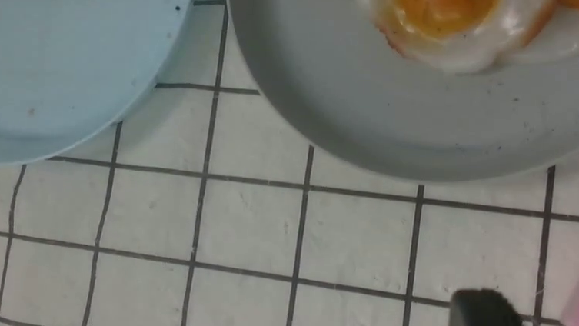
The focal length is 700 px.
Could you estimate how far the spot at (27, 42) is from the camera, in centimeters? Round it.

About 35 cm from the camera.

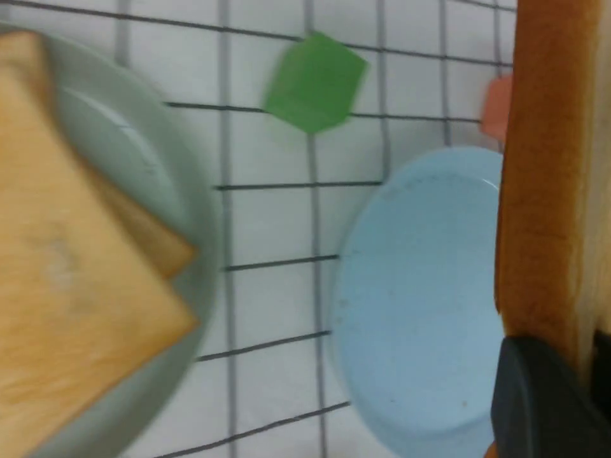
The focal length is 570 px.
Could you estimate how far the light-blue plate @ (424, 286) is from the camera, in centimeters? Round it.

About 34 cm from the camera.

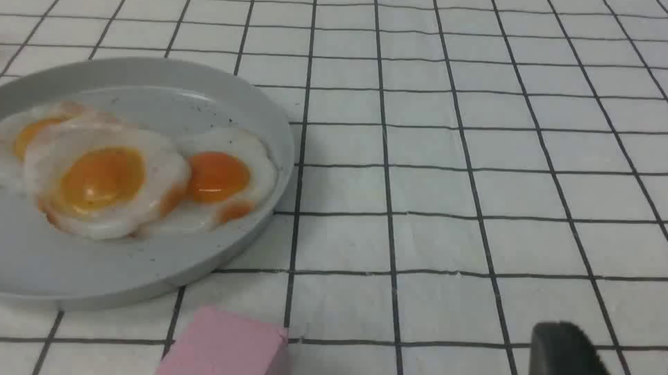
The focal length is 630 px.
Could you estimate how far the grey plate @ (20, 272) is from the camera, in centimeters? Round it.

About 29 cm from the camera.

